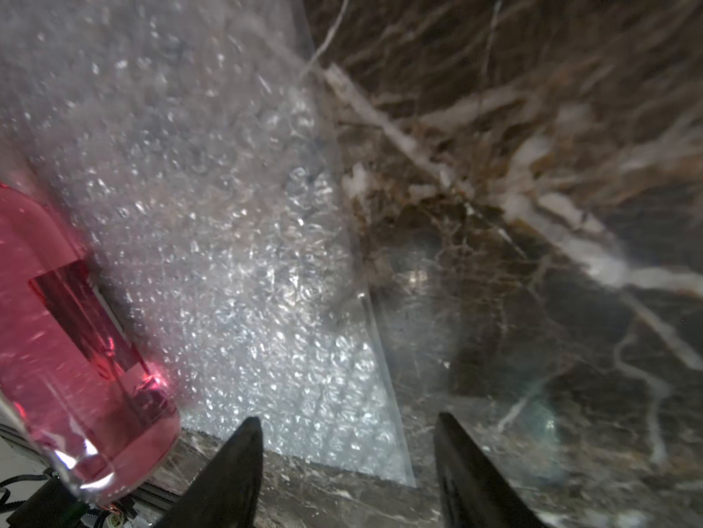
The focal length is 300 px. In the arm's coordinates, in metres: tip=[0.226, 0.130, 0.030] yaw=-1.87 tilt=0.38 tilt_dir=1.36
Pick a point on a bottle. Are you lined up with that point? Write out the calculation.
Bottle: at (16, 301)
Where the gripper would land: (372, 373)
Offset right in the image ≈ -0.149 m
Offset up in the image ≈ 0.015 m
Image right, in the arm's axes = (cos(yaw), sin(yaw)) = (cos(-1.87), sin(-1.87)) = (-0.295, -0.956)
Image up, in the arm's axes = (-sin(yaw), cos(yaw)) = (0.956, -0.295)
Move = offset right × image right + offset up × image up = -0.149 × (-0.295, -0.956) + 0.015 × (0.956, -0.295) = (0.058, 0.138) m
Target = tip + move = (0.226, 0.130) + (0.058, 0.138) = (0.284, 0.268) m
Distance to move = √(0.058² + 0.138²) = 0.150 m
Lined up (within 0.02 m)? 0.150 ≥ 0.02, so no
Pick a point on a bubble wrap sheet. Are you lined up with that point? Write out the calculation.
Bubble wrap sheet: at (160, 118)
Where the gripper would land: (372, 373)
Offset right in the image ≈ -0.077 m
Offset up in the image ≈ 0.082 m
Image right, in the arm's axes = (cos(yaw), sin(yaw)) = (cos(-1.87), sin(-1.87)) = (-0.295, -0.956)
Image up, in the arm's axes = (-sin(yaw), cos(yaw)) = (0.956, -0.295)
Move = offset right × image right + offset up × image up = -0.077 × (-0.295, -0.956) + 0.082 × (0.956, -0.295) = (0.101, 0.049) m
Target = tip + move = (0.226, 0.130) + (0.101, 0.049) = (0.327, 0.179) m
Distance to move = √(0.101² + 0.049²) = 0.112 m
Lined up (within 0.02 m)? 0.112 ≥ 0.02, so no
